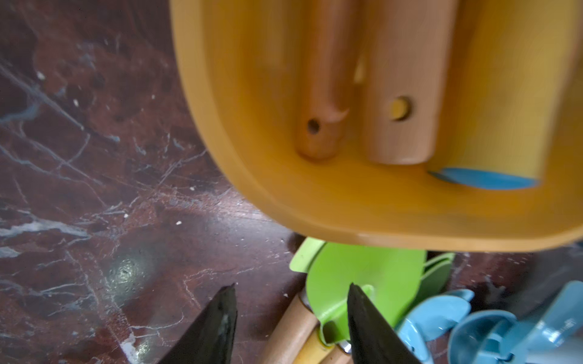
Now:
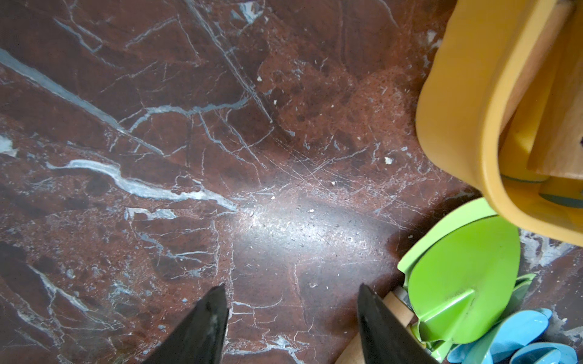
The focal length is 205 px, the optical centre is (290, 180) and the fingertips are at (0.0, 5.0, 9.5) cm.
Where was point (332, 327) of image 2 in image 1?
[250, 333]
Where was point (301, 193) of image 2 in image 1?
[158, 206]
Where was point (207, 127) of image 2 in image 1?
[3, 147]
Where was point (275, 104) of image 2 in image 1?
[77, 105]
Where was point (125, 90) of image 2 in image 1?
out of view
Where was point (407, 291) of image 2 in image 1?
[306, 294]
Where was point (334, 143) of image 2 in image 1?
[174, 142]
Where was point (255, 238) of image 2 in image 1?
[126, 261]
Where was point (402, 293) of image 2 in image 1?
[305, 295]
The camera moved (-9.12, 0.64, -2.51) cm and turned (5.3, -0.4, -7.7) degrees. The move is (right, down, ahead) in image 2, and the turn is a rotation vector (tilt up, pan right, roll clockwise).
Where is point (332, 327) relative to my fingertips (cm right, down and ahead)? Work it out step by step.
Same point in image 1: (250, 333)
Lens distortion: small
Corrected for the turn = (250, 333) rotated by (-5.3, 0.4, 7.7) degrees = (225, 357)
Disparity in x = 225 - 332 = -107 px
Pixels from centre = 225 - 290 = -65 px
Depth = (focal length * move right - pixels from centre * move ahead) / disparity = (205 * (-9.12) - (-65) * (-2.51)) / (-107) = (-1869.6 - 163.15) / (-107) = -2032.75 / (-107) = 19.0 cm
Right of the camera ~ 3.9 cm
Down from the camera ~ 12.8 cm
Offset = (right, down, depth) - fingertips = (3.9, 12.8, 19.0) - (0.0, 5.0, 9.5) = (3.9, 7.8, 9.5) cm
Between the fingers? no
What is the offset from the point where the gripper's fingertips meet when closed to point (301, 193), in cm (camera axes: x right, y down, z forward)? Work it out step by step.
Same point in image 1: (158, 206)
Lens distortion: small
Corrected for the turn = (158, 206) rotated by (-5.3, 0.4, 7.7) degrees = (155, 207)
Disparity in x = 155 - 301 = -146 px
Pixels from centre = 155 - 290 = -135 px
Depth = (focal length * move right - pixels from centre * move ahead) / disparity = (205 * (-9.12) - (-135) * (-2.51)) / (-146) = (-1869.6 - 338.85) / (-146) = -2208.45 / (-146) = 15.1 cm
Right of the camera = (x - centre x) * depth / focal length = (301 - 290) * 15.1 / 205 = 0.8 cm
Down from the camera = (y - centre y) * depth / focal length = (193 - 180) * 15.1 / 205 = 1.0 cm
Offset = (right, down, depth) - fingertips = (0.8, 1.0, 15.1) - (0.0, 5.0, 9.5) = (0.8, -4.0, 5.6) cm
Between the fingers? no
